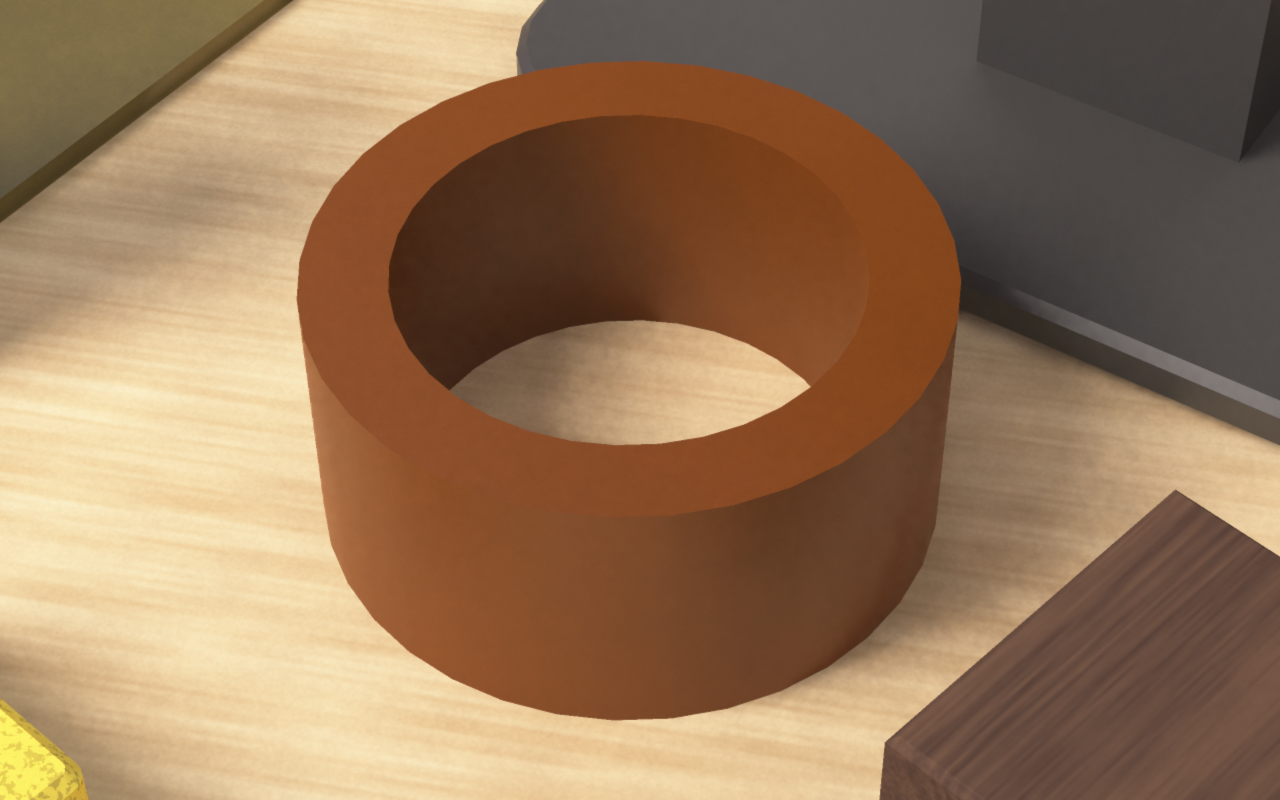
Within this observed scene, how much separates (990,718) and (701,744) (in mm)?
83

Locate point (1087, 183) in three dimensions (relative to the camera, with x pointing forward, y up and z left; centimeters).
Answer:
(50.2, 4.0, -8.2)

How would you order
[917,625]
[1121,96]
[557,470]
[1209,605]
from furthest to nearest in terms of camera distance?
[1121,96] → [917,625] → [557,470] → [1209,605]

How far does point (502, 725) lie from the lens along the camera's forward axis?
429mm

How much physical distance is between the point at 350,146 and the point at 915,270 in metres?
0.14

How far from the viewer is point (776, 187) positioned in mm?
458

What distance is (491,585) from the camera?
413 mm

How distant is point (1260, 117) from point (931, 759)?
20.1 centimetres

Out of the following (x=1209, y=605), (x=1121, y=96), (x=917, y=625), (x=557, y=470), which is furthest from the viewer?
(x=1121, y=96)

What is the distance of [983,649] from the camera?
0.44 m

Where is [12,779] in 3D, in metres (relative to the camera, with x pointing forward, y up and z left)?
(0.380, -0.053, 0.087)

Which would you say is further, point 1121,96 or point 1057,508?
point 1121,96

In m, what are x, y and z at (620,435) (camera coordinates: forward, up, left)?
(0.473, -0.006, 0.003)

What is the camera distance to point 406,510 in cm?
41.3

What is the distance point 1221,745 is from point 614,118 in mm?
163

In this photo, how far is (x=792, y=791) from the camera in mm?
420

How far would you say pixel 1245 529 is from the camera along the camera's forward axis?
1.499 feet

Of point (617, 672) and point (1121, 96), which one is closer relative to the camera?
point (617, 672)

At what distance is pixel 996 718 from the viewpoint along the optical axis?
353 mm

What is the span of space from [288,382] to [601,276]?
58 mm

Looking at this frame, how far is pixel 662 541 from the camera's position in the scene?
1.311 ft

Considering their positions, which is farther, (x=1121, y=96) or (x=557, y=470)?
(x=1121, y=96)

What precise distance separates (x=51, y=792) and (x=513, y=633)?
0.08 m
